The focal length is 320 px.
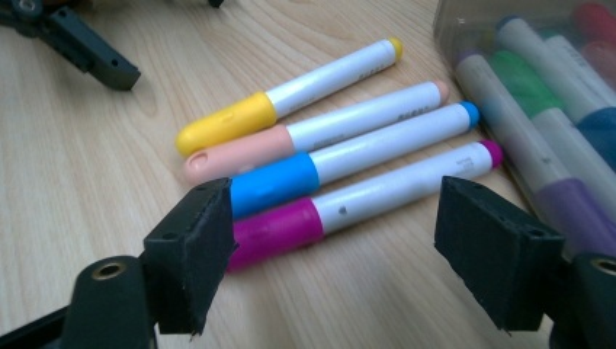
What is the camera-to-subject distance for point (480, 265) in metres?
0.076

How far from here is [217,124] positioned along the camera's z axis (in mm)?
139

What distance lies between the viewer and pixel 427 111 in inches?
6.14

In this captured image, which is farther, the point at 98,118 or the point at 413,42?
the point at 413,42

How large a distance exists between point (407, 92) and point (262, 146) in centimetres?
7.7

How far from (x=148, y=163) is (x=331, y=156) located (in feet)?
0.280

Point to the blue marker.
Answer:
(342, 167)

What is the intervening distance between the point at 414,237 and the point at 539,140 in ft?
0.221

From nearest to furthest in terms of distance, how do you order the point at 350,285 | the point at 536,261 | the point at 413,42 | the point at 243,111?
1. the point at 536,261
2. the point at 350,285
3. the point at 243,111
4. the point at 413,42

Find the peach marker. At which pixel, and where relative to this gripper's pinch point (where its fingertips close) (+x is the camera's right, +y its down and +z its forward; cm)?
[304, 140], offset (-1.0, -2.1, 2.6)

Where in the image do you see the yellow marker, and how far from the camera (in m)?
(284, 99), 0.152 m

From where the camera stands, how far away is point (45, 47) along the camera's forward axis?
19.2 cm

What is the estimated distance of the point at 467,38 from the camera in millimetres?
166

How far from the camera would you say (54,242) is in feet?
0.410

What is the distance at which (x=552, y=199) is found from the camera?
12.2 cm

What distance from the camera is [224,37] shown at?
0.662 feet

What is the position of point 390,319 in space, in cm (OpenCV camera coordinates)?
(2.9, 5.1, 11.2)

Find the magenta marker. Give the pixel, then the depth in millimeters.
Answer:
(355, 204), 122 millimeters

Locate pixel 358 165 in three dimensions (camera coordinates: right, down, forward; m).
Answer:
(0.022, -0.004, 0.135)

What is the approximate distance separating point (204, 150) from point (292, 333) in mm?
79

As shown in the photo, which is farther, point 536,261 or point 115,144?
point 115,144
